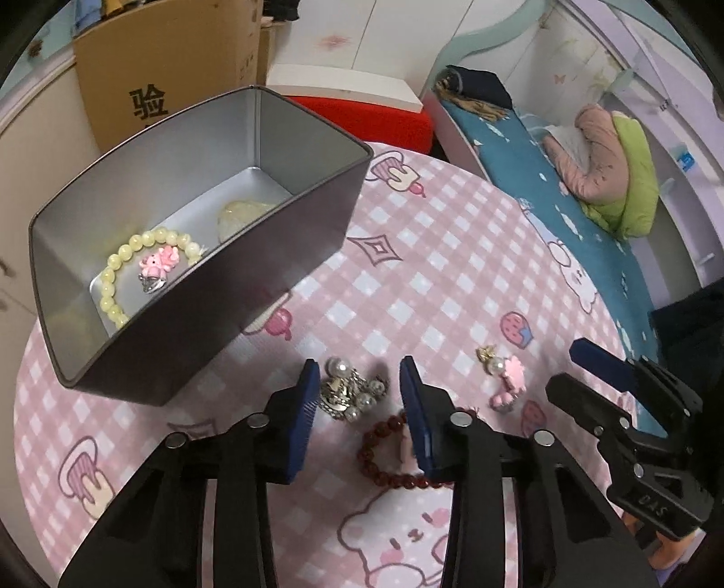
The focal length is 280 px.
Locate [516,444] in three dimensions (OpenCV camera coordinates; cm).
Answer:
(4.8, 4.3, 6.6)

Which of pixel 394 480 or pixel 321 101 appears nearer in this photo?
pixel 394 480

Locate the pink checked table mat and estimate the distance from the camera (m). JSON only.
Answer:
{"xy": [430, 281], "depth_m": 0.170}

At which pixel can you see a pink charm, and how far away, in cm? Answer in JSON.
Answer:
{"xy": [159, 265], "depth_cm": 12.5}

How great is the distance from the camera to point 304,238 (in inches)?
4.50

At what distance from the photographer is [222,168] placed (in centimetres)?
15.3

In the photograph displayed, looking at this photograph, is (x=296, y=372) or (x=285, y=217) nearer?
(x=285, y=217)

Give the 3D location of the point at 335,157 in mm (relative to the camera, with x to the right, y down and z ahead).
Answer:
(-10, -69, 121)

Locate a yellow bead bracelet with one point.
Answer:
[136,253]

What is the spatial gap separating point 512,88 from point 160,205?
5.733 ft

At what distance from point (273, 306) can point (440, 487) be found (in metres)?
0.131

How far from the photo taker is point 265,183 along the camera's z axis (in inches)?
6.71

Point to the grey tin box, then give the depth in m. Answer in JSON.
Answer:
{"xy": [294, 253], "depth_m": 0.119}

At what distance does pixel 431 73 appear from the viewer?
3.310ft

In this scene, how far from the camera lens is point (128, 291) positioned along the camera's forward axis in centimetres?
11.9

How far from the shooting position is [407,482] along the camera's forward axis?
0.115 metres

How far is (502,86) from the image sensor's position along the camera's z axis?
0.892 meters

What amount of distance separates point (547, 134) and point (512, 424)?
1.553 m

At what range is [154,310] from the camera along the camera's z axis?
65mm

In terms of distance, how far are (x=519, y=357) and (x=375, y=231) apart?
5.05 inches

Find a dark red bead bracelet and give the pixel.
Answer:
[389, 452]

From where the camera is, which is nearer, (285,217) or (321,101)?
(285,217)
